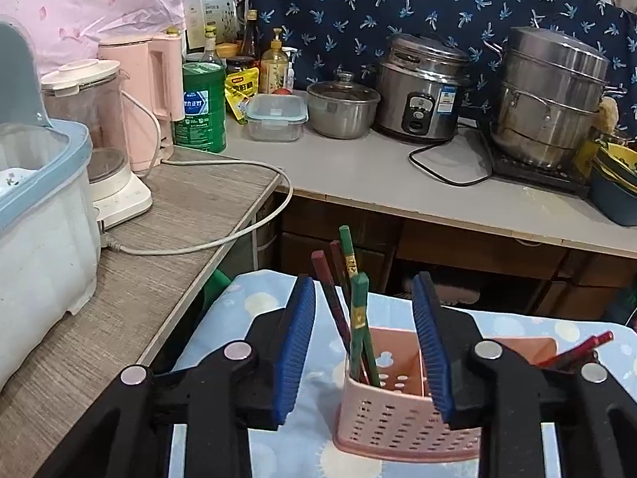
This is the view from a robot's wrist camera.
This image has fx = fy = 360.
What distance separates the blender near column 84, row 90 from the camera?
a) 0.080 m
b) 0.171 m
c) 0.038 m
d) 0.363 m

d) 0.363 m

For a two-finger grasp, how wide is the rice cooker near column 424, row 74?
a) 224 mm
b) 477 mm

a) 224 mm

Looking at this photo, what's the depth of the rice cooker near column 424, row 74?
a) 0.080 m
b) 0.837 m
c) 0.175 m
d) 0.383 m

b) 0.837 m

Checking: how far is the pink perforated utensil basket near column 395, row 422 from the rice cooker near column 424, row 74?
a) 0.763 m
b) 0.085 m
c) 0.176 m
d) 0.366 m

a) 0.763 m

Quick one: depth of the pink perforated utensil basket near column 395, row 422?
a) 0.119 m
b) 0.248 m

b) 0.248 m

